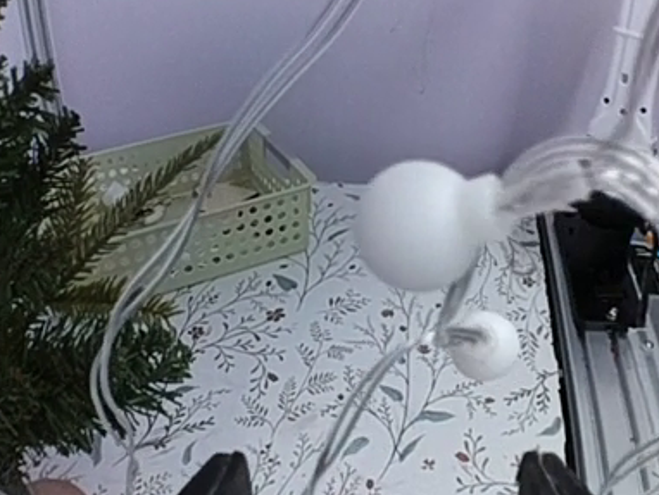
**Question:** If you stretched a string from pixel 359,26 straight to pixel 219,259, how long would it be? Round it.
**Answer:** 14 inches

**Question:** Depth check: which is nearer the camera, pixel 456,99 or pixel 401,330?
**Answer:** pixel 401,330

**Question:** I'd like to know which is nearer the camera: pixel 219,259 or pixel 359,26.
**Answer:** pixel 219,259

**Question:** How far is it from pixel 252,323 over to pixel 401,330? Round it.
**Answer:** 5 inches

